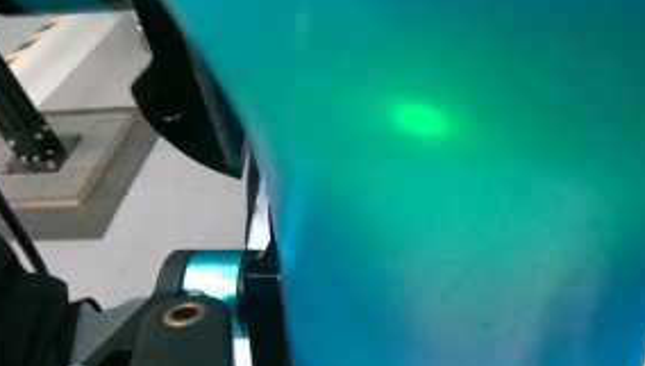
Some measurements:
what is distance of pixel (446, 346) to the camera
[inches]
Roughly 2.3 inches.
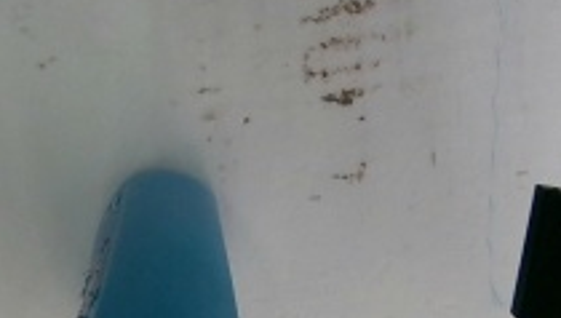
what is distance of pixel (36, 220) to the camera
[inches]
Roughly 9.2 inches.
